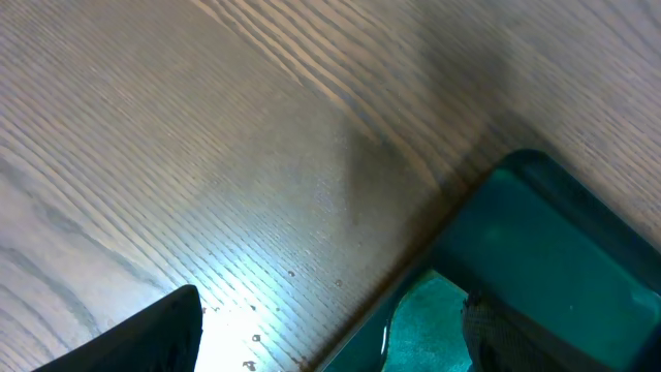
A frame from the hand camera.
- how far is the dark green tray at (535,246) in front of gripper along the direction its pointing
Use inches. Format: JSON
- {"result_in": 5.4}
- Which direction, left or right, aligns the end effector with the dark green tray at (535,246)? Format: JSON
- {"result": "right"}
